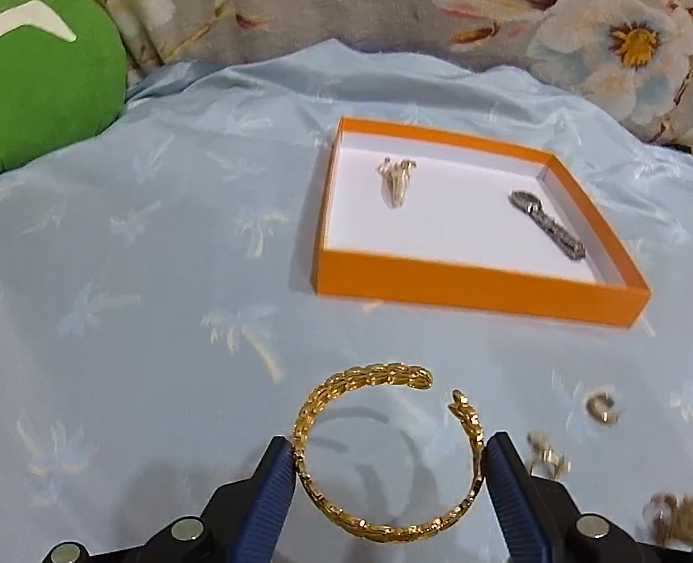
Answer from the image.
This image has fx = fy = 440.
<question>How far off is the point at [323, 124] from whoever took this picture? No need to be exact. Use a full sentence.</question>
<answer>From where the picture was taken, the point at [323, 124] is about 41cm away.</answer>
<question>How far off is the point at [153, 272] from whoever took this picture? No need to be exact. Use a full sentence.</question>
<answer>From where the picture was taken, the point at [153, 272] is about 24cm away.</answer>
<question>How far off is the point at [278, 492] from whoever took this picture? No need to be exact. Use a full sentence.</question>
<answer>From where the picture was taken, the point at [278, 492] is about 10cm away.</answer>
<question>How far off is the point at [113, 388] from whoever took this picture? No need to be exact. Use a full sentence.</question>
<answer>From where the picture was taken, the point at [113, 388] is about 18cm away.</answer>
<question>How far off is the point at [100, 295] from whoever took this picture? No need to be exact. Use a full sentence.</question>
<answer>From where the picture was taken, the point at [100, 295] is about 22cm away.</answer>
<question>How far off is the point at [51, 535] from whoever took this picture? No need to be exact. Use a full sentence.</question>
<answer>From where the picture was taken, the point at [51, 535] is about 12cm away.</answer>
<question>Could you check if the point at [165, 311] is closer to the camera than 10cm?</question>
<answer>nope</answer>
